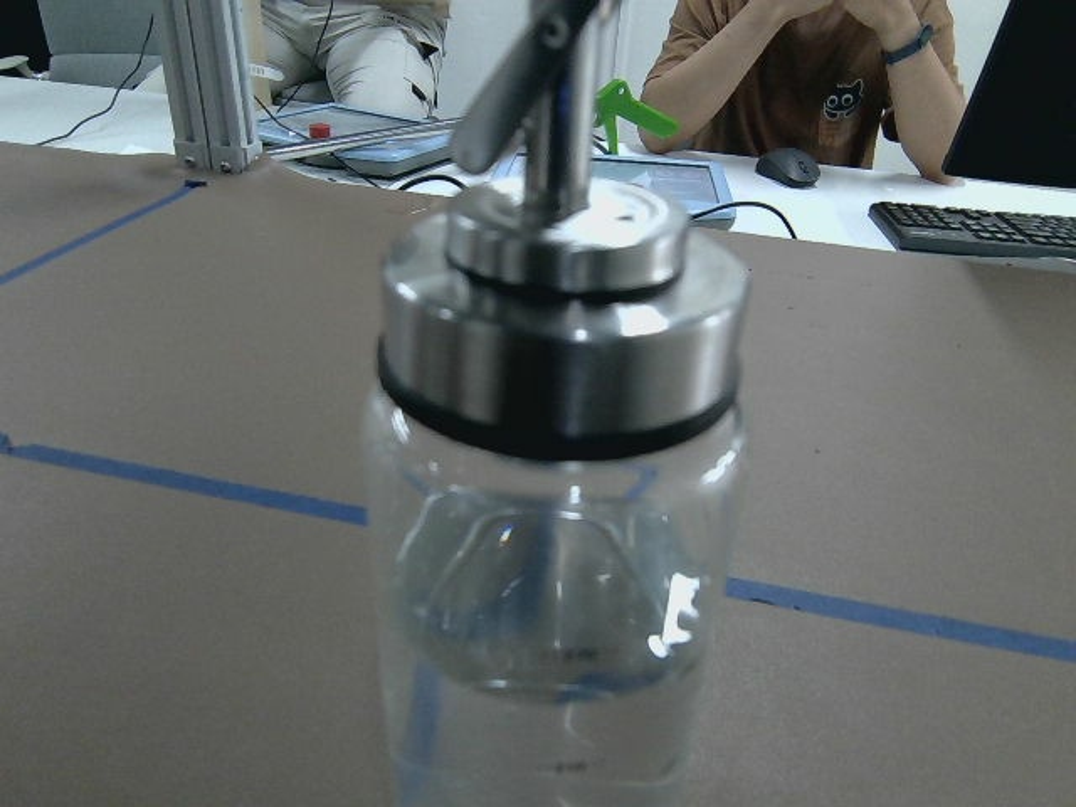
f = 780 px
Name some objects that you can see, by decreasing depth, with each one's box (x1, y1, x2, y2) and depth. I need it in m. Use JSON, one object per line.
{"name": "black computer mouse", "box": [755, 148, 820, 188], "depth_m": 1.120}
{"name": "dark wristwatch", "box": [883, 24, 935, 66], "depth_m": 1.111}
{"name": "black keyboard", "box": [869, 202, 1076, 259], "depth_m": 0.923}
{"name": "black monitor", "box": [943, 0, 1076, 188], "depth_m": 0.639}
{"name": "aluminum frame post", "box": [160, 0, 261, 173], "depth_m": 0.606}
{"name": "clear glass bottle", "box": [365, 392, 743, 807], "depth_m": 0.154}

